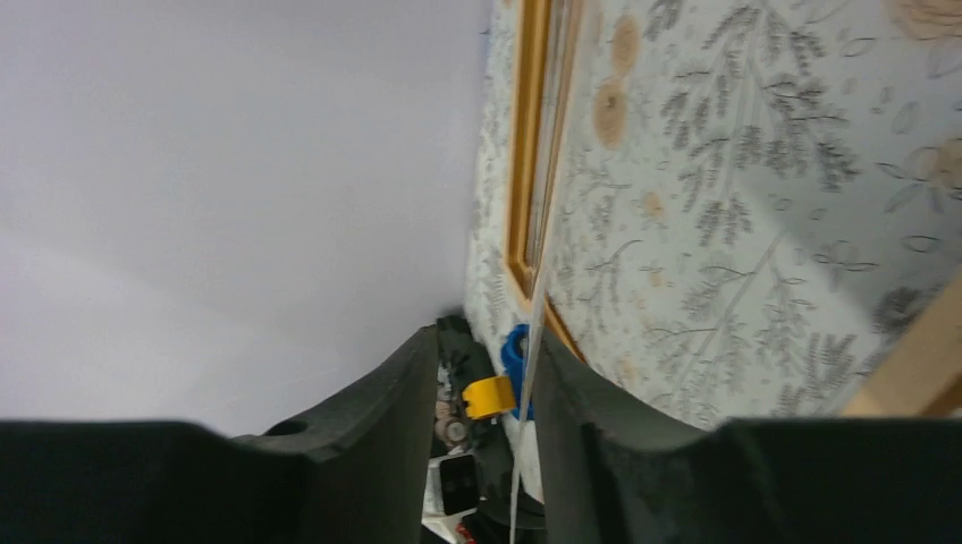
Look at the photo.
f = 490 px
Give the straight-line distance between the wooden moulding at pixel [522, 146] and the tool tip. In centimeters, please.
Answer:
about 29.9 cm
